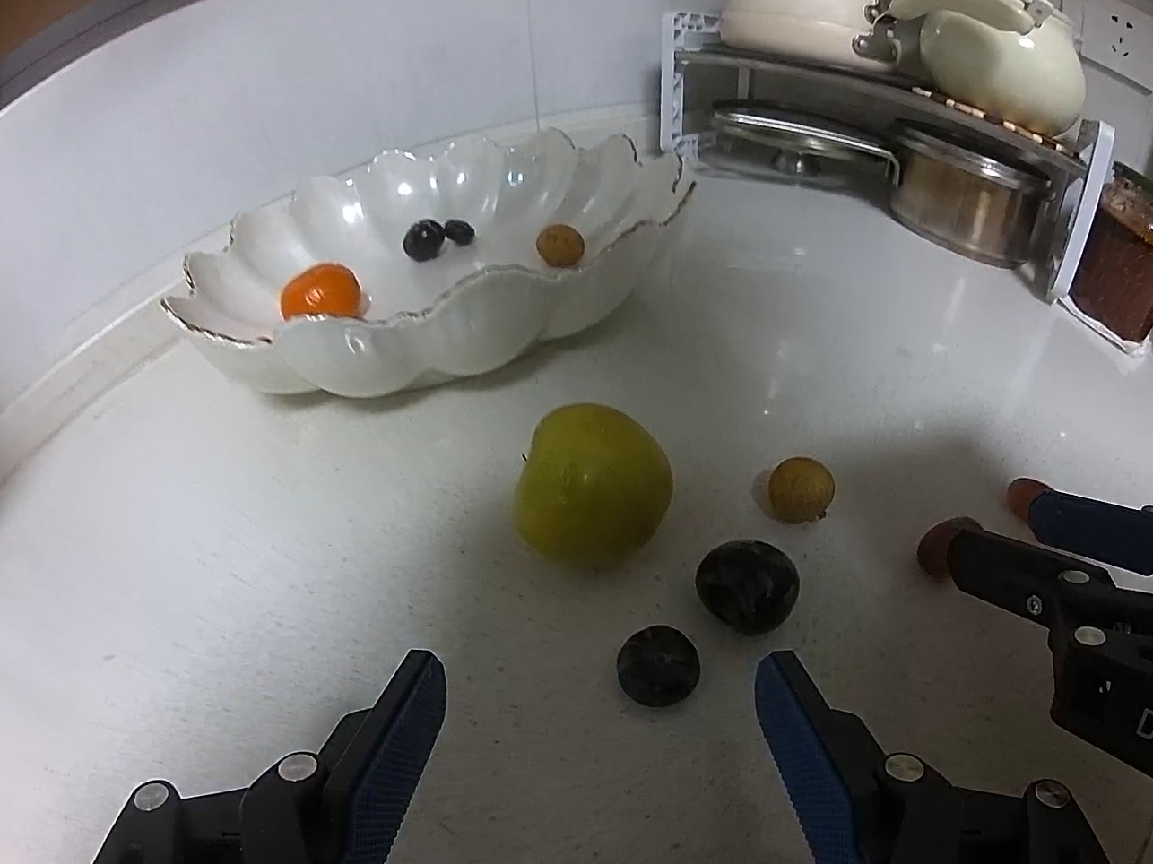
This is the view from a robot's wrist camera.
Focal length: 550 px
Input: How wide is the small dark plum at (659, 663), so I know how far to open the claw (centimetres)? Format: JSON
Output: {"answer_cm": 2.2}
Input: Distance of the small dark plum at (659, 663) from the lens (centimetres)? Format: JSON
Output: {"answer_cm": 13.8}
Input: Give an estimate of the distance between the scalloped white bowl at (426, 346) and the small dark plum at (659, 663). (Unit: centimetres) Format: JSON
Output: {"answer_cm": 12.9}
